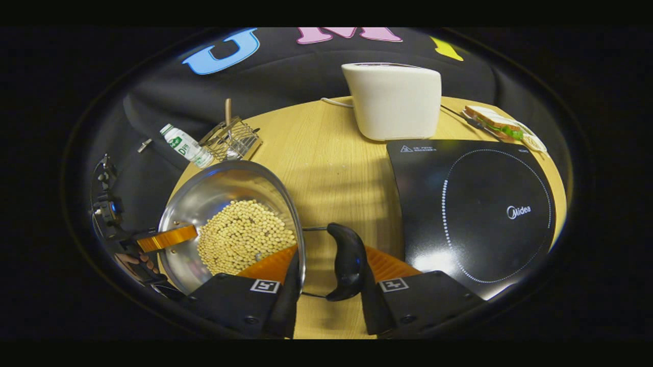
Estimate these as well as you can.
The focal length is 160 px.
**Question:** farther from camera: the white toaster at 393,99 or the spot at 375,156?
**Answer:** the spot at 375,156

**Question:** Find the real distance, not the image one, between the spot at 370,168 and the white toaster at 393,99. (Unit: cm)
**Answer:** 12 cm

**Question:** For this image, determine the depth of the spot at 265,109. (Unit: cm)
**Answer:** 50 cm

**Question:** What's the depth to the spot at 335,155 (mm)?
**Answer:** 232 mm

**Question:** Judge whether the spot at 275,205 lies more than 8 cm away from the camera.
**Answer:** yes

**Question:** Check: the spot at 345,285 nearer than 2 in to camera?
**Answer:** no

